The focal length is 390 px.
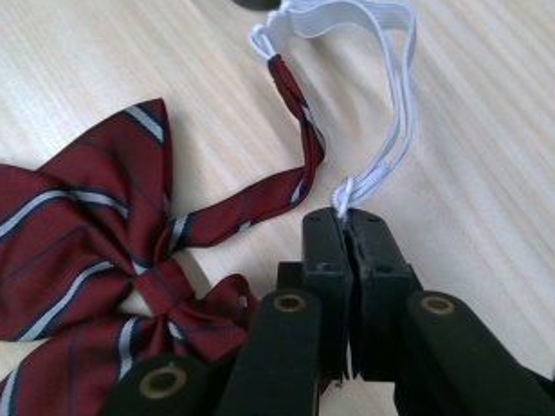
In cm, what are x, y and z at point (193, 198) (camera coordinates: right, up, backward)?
(-3.1, 0.3, -15.0)

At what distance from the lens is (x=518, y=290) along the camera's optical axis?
0.140 m

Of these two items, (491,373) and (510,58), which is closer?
(491,373)

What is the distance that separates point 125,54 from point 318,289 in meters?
0.131

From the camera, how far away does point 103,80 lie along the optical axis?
0.157 meters

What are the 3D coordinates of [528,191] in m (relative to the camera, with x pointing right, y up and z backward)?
(0.096, 0.006, -0.143)

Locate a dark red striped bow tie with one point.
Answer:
(54, 238)

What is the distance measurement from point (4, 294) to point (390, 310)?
0.132 meters

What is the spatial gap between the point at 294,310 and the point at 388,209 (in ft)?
0.293

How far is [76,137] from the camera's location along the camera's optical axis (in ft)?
0.511

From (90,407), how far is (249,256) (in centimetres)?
7.6

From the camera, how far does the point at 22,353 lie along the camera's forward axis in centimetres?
14.9

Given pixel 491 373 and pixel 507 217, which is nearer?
pixel 491 373

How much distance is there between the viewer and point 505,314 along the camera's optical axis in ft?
0.458

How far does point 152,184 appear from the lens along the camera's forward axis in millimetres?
138

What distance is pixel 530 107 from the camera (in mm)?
147

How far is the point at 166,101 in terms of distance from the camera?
15.5cm

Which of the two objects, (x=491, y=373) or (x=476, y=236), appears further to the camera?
(x=476, y=236)
